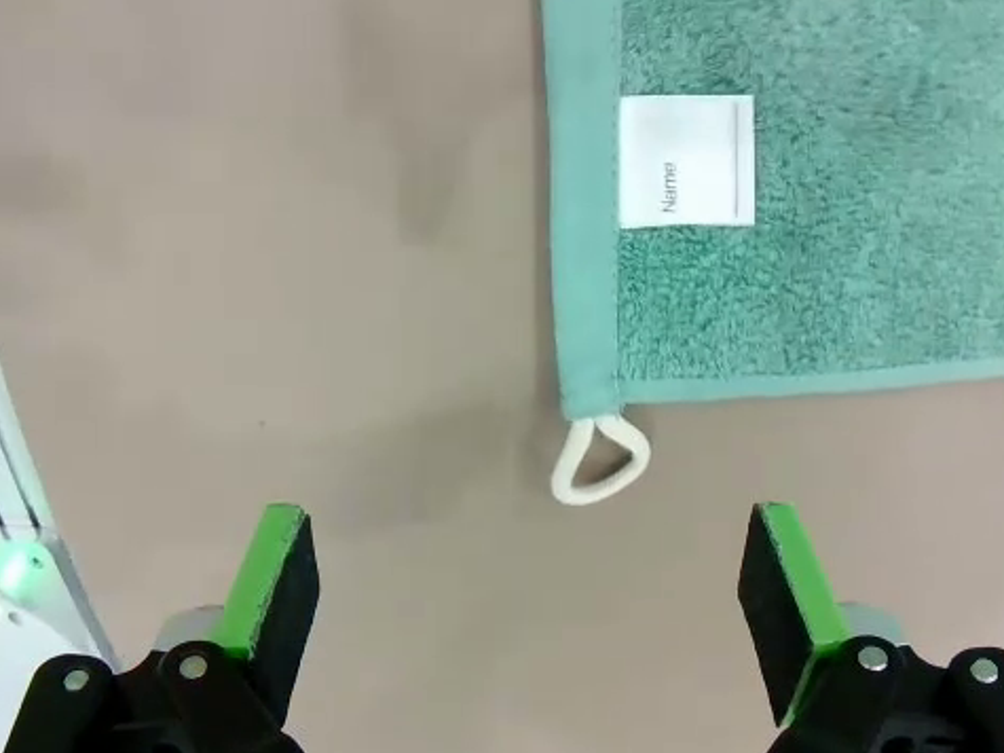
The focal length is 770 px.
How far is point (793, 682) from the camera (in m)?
0.10
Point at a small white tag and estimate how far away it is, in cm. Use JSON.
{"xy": [685, 166], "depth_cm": 18.1}
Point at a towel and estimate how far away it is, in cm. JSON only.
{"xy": [859, 45], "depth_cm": 16.8}
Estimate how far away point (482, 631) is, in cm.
24.5
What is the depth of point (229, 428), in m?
0.21
